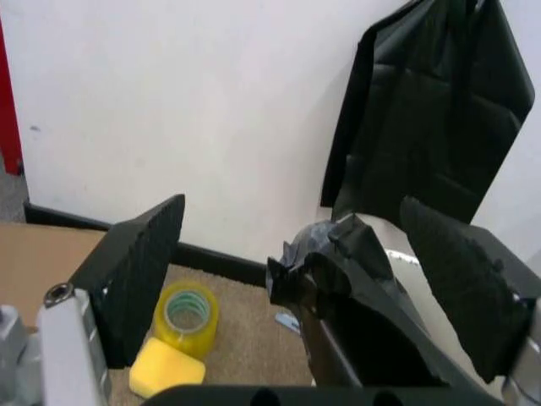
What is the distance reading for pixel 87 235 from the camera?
57.4 cm

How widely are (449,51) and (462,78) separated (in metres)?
0.04

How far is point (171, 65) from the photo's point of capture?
513 millimetres

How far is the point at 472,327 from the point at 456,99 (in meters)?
0.51

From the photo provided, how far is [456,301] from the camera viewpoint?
91mm

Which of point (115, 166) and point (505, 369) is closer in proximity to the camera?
point (505, 369)

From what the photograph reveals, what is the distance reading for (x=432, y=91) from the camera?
1.578 feet

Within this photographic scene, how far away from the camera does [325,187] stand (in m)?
0.58

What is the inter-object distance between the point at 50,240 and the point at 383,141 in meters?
0.67

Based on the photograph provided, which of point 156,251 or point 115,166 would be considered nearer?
point 156,251

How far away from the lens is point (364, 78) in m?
0.48

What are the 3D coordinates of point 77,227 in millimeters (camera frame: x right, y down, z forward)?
(-452, 39, 631)

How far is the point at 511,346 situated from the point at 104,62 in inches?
24.57

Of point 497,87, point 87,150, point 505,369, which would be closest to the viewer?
point 505,369

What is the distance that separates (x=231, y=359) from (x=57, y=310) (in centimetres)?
52.0

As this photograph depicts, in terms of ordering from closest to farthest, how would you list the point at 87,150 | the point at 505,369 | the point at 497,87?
the point at 505,369
the point at 497,87
the point at 87,150

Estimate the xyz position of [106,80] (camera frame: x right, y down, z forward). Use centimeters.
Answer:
(-31.8, -18.0, 52.3)

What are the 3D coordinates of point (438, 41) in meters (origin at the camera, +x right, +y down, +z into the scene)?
(0.280, -0.204, 0.451)

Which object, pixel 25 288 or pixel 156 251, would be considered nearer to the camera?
pixel 156 251

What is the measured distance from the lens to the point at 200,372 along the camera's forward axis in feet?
1.56

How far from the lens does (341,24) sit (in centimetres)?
48.8

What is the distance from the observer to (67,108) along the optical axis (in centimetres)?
54.2

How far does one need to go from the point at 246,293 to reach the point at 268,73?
380 millimetres
